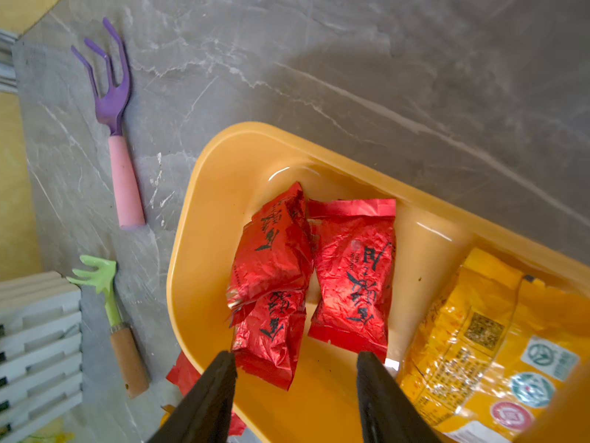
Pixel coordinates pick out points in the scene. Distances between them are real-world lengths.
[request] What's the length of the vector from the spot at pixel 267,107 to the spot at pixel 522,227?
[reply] 19 cm
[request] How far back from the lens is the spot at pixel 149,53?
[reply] 27 cm
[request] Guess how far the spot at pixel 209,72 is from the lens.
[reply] 23 cm
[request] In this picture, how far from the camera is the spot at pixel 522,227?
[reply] 14 cm
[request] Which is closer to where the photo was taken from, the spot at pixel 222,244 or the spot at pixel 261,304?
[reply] The spot at pixel 261,304
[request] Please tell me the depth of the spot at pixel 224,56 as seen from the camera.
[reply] 22 cm
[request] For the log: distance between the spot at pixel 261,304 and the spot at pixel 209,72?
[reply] 20 cm
